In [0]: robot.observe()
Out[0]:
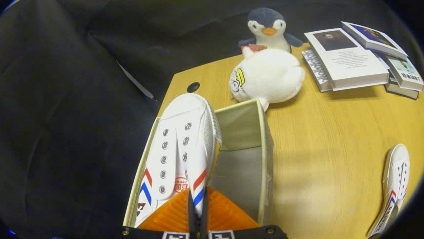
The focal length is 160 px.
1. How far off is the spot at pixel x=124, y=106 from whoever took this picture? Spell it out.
Thirty-one inches.
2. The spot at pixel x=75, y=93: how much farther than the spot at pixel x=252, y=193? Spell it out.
Ten inches.
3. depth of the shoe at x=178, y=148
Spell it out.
Six inches.
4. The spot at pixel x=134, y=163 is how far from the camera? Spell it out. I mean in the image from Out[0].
Thirty-two inches.
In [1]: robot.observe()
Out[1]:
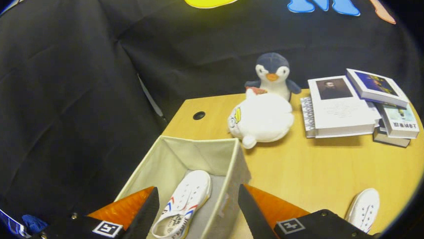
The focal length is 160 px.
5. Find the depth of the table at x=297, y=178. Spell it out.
Thirteen inches.
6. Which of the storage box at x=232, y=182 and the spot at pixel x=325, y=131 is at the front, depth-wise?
The storage box at x=232, y=182.
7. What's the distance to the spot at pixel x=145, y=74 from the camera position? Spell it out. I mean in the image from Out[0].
Thirty-three inches.
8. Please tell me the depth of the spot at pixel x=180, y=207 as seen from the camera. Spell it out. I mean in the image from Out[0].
Four inches.
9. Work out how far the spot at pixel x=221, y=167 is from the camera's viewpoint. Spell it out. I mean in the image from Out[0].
Fourteen inches.
